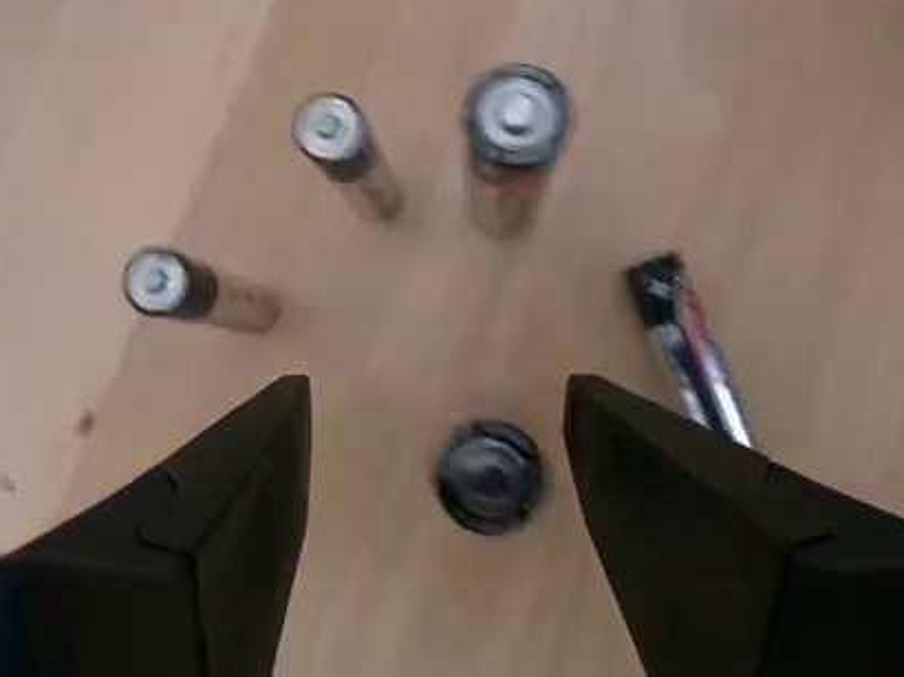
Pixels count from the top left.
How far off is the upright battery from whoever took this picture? 8.8 cm
